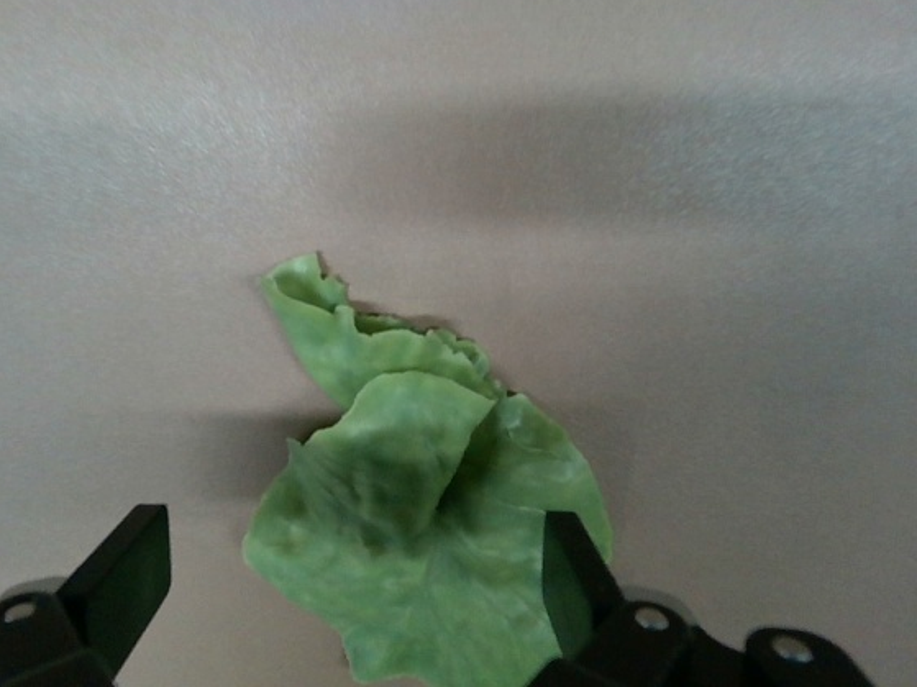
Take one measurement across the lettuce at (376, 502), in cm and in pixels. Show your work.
Real size ≈ 8.8 cm
Endpoints: (287, 595), (495, 380)
Apparent size = √((495 - 287)² + (595 - 380)²) = 299 px
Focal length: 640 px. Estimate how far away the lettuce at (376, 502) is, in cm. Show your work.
Depth = focal length · real size / apparent size = 640 · 8.8 / 299 = 18.8 cm
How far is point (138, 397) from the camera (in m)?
0.19
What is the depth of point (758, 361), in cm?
17.6
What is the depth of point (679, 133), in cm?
16.3
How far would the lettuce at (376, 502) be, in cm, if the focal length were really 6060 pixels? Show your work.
Depth = focal length · real size / apparent size = 6060 · 8.8 / 299 = 178.4 cm
